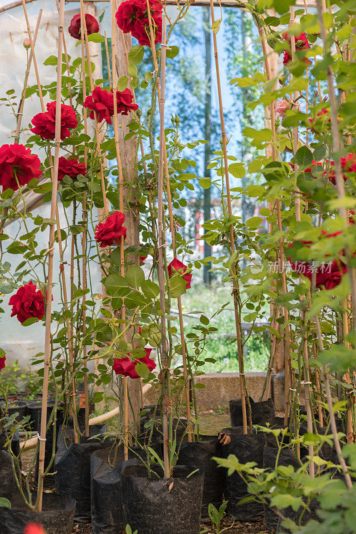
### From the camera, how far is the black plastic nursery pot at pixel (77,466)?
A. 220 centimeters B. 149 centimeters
A

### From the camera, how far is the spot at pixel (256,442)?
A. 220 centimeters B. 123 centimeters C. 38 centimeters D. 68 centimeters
A

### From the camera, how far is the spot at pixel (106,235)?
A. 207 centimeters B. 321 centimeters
A

